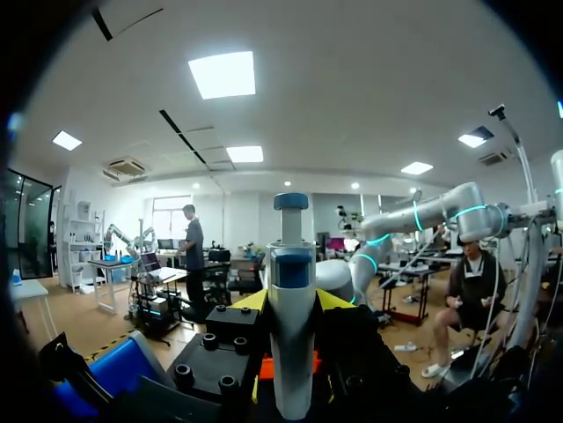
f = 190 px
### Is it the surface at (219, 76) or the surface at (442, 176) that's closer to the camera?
The surface at (219, 76)

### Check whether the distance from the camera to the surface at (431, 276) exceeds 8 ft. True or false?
True

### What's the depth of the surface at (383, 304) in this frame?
7.4 ft

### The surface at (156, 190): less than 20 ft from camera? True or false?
True

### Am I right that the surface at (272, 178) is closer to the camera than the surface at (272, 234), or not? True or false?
True

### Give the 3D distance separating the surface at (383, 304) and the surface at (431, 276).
8.3 ft

